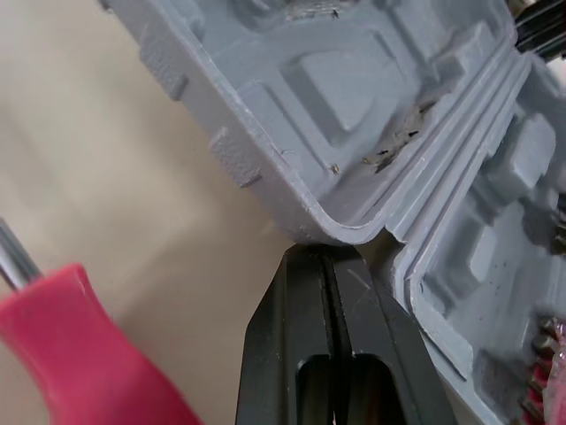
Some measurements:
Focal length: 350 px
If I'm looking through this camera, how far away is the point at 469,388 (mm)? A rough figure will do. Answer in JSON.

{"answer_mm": 85}

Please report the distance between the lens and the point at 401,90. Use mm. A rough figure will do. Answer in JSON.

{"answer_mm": 139}

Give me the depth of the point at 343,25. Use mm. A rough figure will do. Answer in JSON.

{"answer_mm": 133}

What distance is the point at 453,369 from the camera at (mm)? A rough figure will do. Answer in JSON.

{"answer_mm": 82}

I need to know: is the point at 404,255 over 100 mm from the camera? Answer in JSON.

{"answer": false}

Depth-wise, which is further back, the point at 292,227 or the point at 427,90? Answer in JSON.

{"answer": "point at 427,90"}

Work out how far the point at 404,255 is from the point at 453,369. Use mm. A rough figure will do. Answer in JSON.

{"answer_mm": 29}

